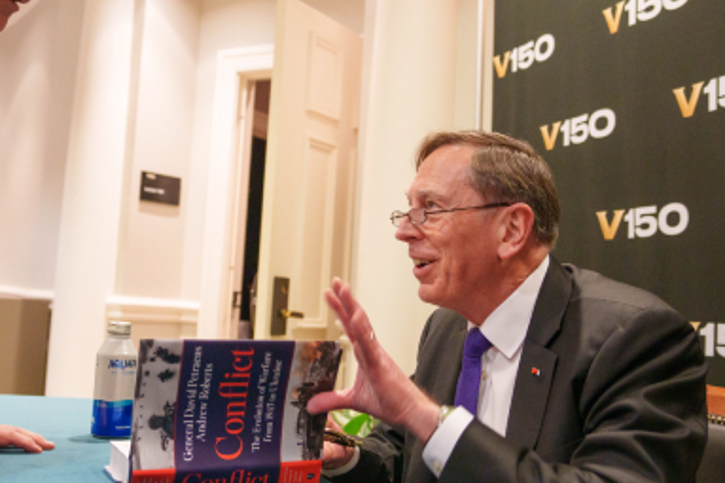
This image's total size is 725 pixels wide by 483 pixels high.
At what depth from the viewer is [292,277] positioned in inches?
173

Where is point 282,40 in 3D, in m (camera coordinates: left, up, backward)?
(0.40, 1.00, -4.04)

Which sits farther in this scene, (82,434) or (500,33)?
(500,33)

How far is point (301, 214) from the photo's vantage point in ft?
14.3

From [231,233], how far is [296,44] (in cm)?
150

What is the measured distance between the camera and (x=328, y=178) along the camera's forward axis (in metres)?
4.61

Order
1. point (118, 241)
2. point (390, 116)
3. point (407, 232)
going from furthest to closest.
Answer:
point (118, 241), point (390, 116), point (407, 232)

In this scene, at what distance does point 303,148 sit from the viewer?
14.2 feet

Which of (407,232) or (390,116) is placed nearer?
(407,232)

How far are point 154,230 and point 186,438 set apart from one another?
164 inches

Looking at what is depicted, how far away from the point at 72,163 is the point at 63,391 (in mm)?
1386

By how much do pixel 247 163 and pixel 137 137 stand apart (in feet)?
2.37

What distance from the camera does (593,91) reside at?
242cm

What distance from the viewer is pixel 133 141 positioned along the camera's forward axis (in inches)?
195

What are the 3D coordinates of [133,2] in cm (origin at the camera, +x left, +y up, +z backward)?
(145, 151, -504)

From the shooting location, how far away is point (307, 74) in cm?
429

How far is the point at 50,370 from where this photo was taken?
4.86 m

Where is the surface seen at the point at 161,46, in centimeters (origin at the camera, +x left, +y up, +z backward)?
(129, 125, -512)

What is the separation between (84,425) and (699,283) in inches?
57.4

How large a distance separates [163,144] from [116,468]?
4228 millimetres

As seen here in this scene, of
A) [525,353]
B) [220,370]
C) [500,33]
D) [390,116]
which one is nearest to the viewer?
[220,370]

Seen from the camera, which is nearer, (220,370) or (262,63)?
(220,370)

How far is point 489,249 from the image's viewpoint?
1499 millimetres
